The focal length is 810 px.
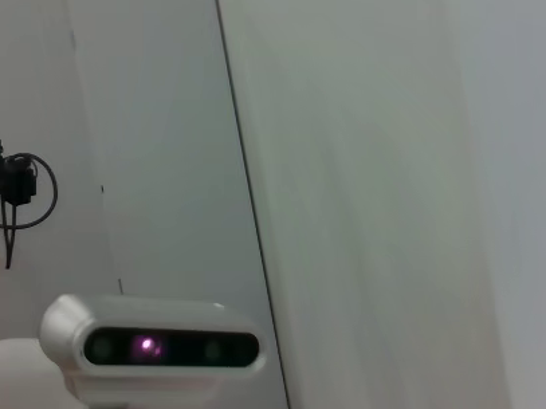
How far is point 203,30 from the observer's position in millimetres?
2154

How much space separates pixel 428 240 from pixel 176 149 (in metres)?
1.069

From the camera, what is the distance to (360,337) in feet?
5.156

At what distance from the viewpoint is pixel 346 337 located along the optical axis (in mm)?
1649

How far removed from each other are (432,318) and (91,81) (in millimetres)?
1237

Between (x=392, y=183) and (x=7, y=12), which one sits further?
(x=7, y=12)

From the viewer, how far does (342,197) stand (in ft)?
5.049

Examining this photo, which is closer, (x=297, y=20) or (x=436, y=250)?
(x=436, y=250)

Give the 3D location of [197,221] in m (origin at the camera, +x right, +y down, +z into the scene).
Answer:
(-0.199, 0.046, 2.159)

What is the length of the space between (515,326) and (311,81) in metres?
0.908

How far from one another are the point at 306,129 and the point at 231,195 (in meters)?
0.535

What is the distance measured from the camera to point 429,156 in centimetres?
117.8

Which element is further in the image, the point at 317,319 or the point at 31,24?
the point at 31,24

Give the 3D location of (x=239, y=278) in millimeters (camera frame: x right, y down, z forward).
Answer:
(-90, 197, 2169)

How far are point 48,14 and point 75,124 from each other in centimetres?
28.6

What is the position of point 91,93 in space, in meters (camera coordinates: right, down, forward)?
(-0.468, -0.289, 2.127)

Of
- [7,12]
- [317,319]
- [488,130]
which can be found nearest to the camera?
[488,130]

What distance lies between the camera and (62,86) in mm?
2116

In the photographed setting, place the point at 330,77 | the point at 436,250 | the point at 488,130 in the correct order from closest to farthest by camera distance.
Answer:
1. the point at 488,130
2. the point at 436,250
3. the point at 330,77

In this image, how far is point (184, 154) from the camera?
7.065 feet

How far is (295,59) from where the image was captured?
167.5cm

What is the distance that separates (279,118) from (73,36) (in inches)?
25.45

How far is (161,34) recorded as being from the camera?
84.45 inches
